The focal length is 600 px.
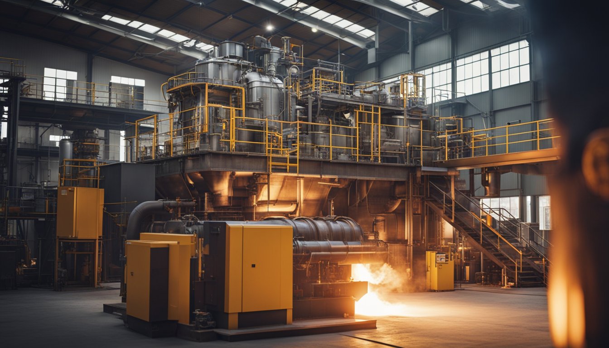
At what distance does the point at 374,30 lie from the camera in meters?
37.6

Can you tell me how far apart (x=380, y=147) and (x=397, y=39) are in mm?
18780

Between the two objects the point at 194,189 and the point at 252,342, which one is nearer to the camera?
the point at 252,342

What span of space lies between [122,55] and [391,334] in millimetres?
31804

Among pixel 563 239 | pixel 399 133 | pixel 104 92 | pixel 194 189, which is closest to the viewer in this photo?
pixel 563 239

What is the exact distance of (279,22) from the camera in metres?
34.6

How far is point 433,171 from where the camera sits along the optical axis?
22.4 metres

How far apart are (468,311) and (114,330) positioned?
8800 mm

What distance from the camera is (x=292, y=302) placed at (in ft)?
41.0

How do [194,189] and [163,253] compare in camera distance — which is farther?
[194,189]

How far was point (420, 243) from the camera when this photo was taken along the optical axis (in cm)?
2191

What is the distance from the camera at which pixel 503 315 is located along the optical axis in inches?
573

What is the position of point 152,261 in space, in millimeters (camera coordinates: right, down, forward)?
(-2883, 1659, 11352)

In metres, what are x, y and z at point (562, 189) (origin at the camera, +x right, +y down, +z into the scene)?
(0.97, 0.06, 2.24)

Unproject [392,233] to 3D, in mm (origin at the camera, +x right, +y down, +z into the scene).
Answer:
(3241, 2202, 22062)

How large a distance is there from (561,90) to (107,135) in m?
36.6

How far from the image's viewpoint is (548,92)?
225cm

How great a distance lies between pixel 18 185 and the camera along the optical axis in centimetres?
3497

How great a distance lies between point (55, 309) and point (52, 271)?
745 cm

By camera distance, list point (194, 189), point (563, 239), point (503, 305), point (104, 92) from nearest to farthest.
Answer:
point (563, 239), point (503, 305), point (194, 189), point (104, 92)

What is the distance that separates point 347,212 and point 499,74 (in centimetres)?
1569

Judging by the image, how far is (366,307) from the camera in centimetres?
1562
